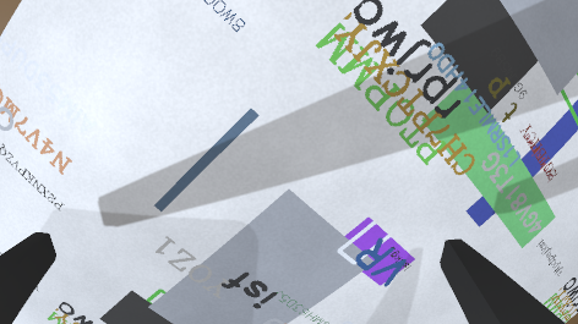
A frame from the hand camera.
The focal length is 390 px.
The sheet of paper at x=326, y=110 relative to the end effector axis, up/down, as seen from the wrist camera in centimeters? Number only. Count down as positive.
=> -3.2
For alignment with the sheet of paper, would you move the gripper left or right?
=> right
